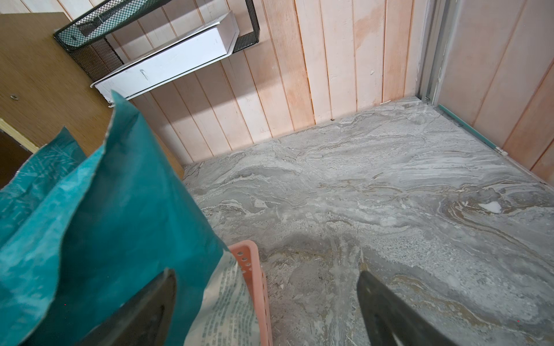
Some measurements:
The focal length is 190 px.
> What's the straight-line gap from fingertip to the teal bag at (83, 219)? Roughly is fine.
3 inches.
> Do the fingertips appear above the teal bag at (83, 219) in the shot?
No.
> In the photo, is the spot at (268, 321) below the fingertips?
Yes.
